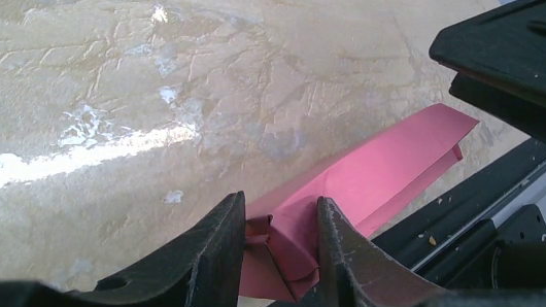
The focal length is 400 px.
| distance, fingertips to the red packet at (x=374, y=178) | 1.6 in. |
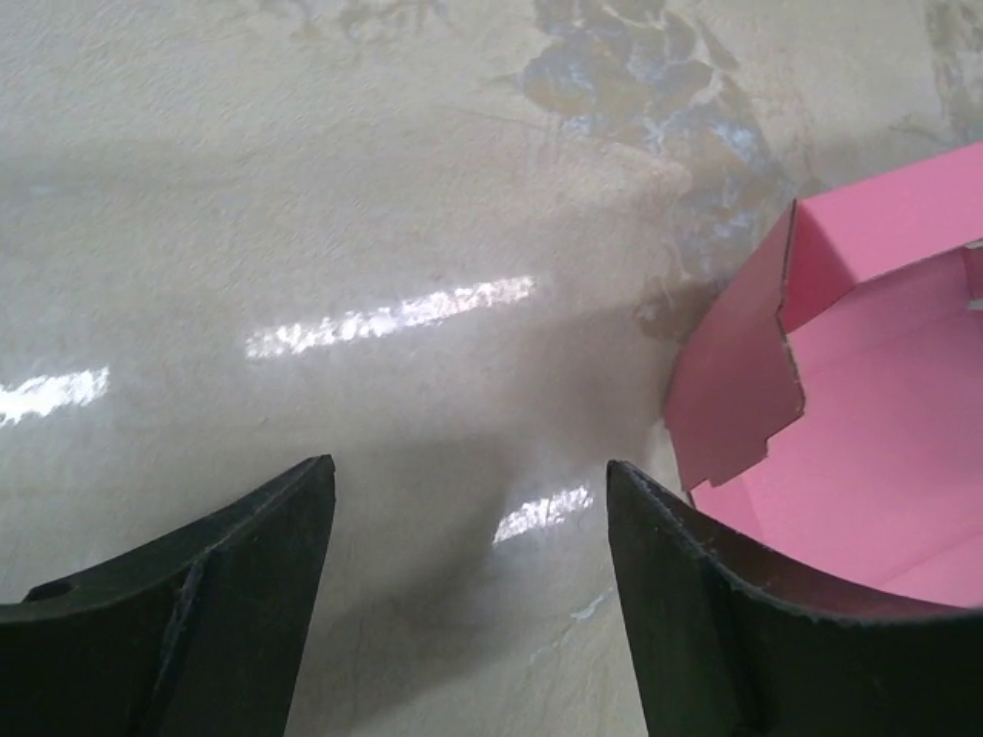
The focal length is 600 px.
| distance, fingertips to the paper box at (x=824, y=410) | 5.6 in. |
